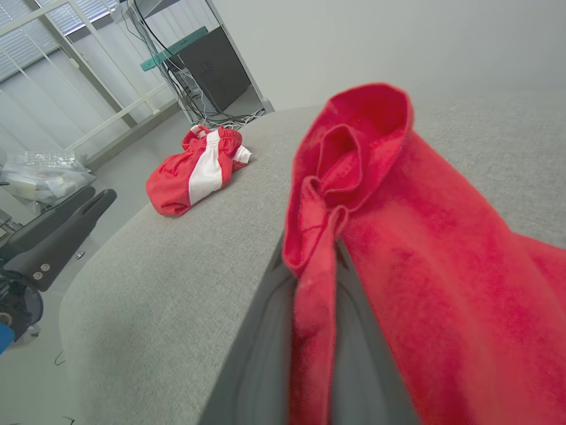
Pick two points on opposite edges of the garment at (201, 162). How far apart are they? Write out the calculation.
Real size ≈ 14.7 cm
Endpoints: (155, 208), (235, 130)
Size in pixels = sqrt((235 - 155)^2 + (208 - 130)^2) = 112 px
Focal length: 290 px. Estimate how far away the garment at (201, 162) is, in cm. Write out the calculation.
Distance = focal length * real size / size in pixels = 290 * 14.7 / 112 = 38.1 cm
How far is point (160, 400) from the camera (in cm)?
19.7
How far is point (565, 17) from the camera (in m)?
0.420
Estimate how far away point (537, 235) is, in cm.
16.4
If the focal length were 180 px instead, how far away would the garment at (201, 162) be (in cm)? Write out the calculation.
Distance = focal length * real size / size in pixels = 180 * 14.7 / 112 = 23.6 cm
